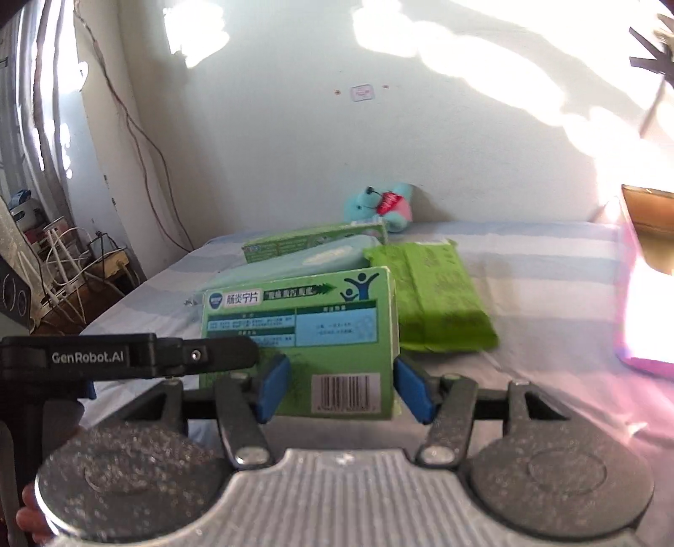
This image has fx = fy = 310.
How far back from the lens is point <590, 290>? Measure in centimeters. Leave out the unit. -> 22.5
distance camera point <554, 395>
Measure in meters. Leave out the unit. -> 0.154
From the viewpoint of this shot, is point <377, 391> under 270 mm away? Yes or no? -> yes
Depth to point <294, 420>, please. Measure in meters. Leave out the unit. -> 0.193
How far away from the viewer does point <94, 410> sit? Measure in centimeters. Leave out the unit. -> 23.0
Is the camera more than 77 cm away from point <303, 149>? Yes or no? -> no
